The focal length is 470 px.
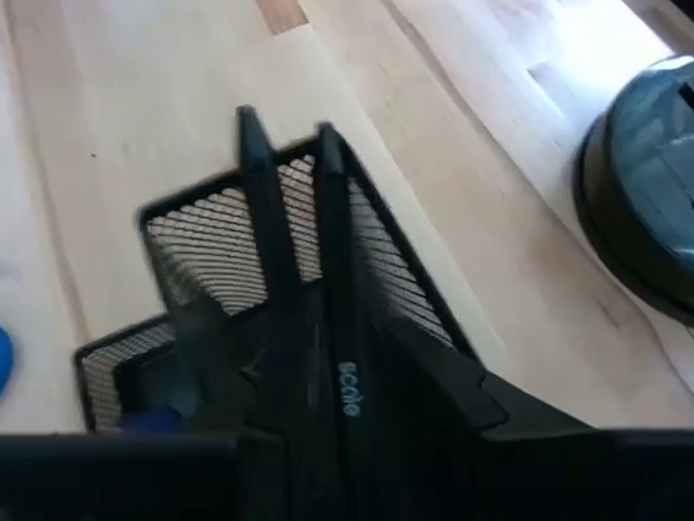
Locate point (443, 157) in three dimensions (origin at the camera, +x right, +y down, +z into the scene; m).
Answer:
(0.046, -0.050, 0.233)

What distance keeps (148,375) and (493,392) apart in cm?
15.4

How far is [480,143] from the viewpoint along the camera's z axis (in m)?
0.24

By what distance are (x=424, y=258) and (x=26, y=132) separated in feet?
0.72

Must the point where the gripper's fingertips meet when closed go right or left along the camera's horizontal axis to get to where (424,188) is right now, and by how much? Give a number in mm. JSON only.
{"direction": "right", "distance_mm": 34}

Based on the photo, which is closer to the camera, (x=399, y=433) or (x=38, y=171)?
(x=399, y=433)

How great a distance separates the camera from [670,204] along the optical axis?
18.9 cm

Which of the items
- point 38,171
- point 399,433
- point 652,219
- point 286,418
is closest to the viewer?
point 286,418

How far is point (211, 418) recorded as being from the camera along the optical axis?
0.06 meters

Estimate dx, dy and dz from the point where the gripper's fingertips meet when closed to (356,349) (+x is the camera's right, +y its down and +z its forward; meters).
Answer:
(0.000, 0.000, -0.015)

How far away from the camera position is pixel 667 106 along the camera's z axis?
0.20 metres

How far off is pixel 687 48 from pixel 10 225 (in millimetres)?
358

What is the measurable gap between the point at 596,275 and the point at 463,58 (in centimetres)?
13.3

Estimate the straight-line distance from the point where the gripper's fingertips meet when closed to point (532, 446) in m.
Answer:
0.06

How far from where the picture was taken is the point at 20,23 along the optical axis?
0.896 ft

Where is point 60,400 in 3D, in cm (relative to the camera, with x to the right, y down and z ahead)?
(-11.9, 5.8, 18.6)

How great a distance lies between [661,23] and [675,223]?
0.481 ft

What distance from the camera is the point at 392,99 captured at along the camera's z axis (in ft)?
0.81

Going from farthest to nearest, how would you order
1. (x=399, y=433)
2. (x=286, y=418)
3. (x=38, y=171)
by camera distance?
1. (x=38, y=171)
2. (x=399, y=433)
3. (x=286, y=418)

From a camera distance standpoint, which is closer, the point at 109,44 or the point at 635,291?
the point at 635,291

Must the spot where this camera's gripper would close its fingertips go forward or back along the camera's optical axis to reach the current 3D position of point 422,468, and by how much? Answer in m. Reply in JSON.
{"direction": "back", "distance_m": 0.029}

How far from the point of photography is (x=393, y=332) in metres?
0.10

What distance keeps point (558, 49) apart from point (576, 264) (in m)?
0.12

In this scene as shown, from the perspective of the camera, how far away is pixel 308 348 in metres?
0.09

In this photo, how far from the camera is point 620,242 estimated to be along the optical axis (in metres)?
0.20

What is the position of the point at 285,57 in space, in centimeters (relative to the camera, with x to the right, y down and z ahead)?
(-3.5, -11.3, 26.0)

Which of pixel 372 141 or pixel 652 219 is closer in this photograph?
pixel 652 219
